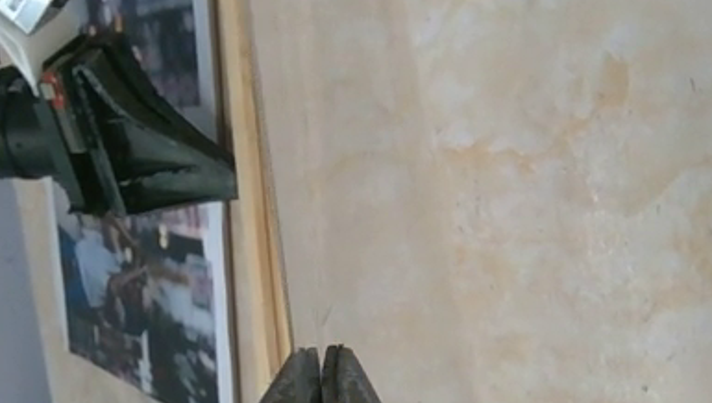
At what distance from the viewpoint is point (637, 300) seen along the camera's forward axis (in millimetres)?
312

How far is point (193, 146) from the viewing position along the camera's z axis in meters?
0.470

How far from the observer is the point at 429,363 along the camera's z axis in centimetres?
39.8

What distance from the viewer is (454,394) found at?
0.389m

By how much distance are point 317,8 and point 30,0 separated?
14.8cm

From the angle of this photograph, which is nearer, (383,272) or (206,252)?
(383,272)

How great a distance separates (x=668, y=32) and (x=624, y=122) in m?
0.036

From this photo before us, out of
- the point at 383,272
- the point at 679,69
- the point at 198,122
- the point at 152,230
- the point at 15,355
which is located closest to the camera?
the point at 679,69

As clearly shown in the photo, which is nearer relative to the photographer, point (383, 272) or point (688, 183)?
point (688, 183)

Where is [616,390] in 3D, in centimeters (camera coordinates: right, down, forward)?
(10.6, 7.7, 32.2)

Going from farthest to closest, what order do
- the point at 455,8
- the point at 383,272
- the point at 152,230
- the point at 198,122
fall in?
1. the point at 152,230
2. the point at 198,122
3. the point at 383,272
4. the point at 455,8

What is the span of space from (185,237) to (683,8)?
1.214ft

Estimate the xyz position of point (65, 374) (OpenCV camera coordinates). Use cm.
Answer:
(-28.7, 17.1, 77.5)

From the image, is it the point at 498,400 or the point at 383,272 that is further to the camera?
the point at 383,272

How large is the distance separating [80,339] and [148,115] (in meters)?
0.345

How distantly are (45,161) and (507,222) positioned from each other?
0.275m

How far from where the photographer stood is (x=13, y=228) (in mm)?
867

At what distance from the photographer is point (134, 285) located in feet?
2.069

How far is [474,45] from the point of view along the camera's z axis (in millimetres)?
358

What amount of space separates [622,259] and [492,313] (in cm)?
7.2

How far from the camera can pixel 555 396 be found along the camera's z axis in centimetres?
34.5

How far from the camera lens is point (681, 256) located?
0.297m

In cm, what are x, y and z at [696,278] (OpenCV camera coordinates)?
(12.5, 2.9, 29.4)
